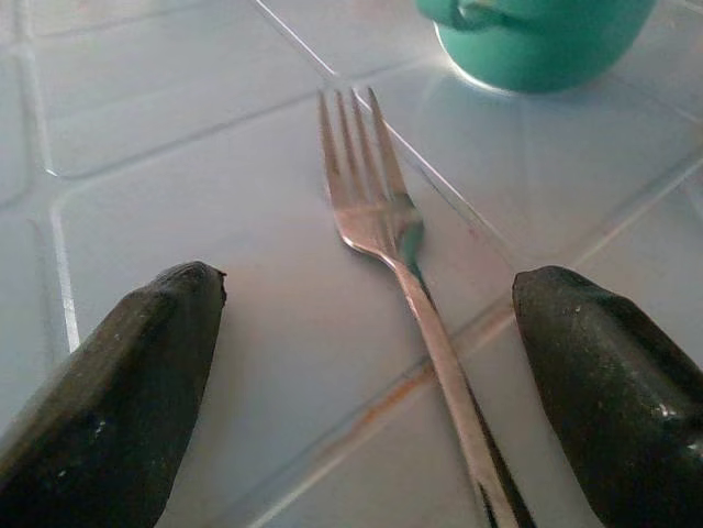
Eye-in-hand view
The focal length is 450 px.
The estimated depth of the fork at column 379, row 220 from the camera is 12.4 cm.
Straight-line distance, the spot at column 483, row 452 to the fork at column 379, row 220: 6.4 cm.
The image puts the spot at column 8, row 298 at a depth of 10.7 cm.
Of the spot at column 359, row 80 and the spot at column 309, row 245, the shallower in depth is the spot at column 309, row 245.
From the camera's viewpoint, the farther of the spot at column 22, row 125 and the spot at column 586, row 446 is the spot at column 22, row 125.
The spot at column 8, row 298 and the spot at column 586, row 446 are 12.8 cm apart.
